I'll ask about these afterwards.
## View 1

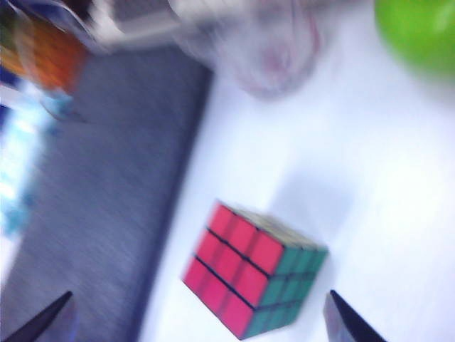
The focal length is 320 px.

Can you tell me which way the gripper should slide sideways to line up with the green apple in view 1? Right.
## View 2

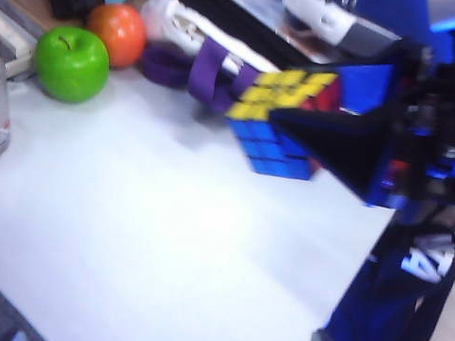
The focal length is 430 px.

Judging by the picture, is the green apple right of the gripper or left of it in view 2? Left.
